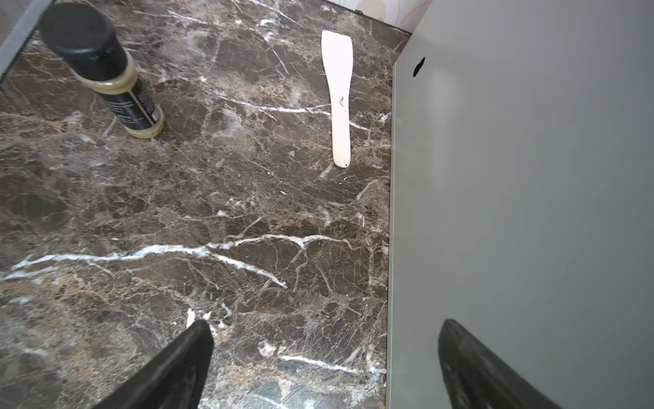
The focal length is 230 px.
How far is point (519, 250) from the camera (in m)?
0.136
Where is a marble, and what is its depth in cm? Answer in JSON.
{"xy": [214, 220], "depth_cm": 24.1}
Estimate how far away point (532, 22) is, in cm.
15.2
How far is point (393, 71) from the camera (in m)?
0.367
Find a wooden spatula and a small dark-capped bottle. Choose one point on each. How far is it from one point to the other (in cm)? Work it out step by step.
Wooden spatula: pixel (337, 43), depth ≈ 35.2 cm
Small dark-capped bottle: pixel (78, 33), depth ≈ 15.3 cm
Gap in the image plane ≈ 22.3 cm
Depth gap = 35.2 − 15.3 = 19.9 cm
Straight-line distance = √(gap in the image plane² + depth gap²) = √(22.3² + 19.9²) = 29.9 cm
